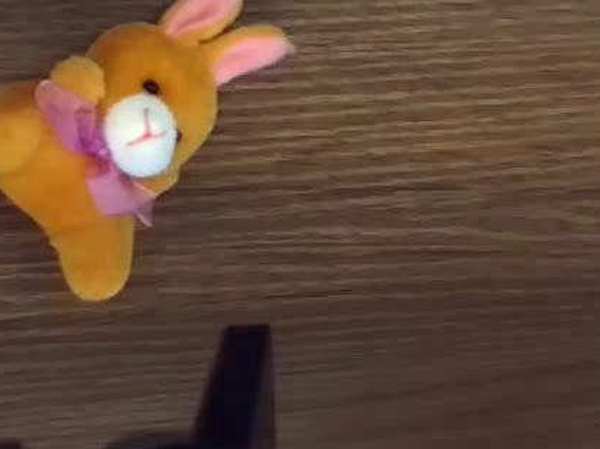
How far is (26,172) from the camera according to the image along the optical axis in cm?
25.7

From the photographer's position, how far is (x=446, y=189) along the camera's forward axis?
1.023 feet

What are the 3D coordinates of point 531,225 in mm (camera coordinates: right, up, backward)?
(71, 0, -319)

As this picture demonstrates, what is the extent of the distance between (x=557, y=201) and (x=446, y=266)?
1.55 inches

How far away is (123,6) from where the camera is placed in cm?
28.5

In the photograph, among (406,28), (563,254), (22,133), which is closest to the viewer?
(22,133)

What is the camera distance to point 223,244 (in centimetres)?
30.7

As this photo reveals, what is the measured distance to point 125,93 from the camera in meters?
0.256

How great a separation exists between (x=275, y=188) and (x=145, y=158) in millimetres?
57

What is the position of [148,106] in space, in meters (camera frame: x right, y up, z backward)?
(-0.035, 0.028, -0.254)

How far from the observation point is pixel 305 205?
1.008ft

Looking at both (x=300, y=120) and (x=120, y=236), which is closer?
(x=120, y=236)

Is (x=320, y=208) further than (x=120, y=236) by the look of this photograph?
Yes

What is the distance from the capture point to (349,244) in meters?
0.312

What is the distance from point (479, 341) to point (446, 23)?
9.9cm

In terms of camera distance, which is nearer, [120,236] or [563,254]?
[120,236]

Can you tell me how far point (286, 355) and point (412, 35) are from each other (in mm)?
102

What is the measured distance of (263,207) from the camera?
0.306m

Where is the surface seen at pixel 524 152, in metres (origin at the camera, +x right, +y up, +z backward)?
(0.067, 0.022, -0.312)

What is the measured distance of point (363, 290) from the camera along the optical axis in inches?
12.50

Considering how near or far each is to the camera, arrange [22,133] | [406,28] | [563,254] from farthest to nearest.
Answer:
[563,254], [406,28], [22,133]

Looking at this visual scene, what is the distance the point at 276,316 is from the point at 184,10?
94 mm

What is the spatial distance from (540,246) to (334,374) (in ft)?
0.244
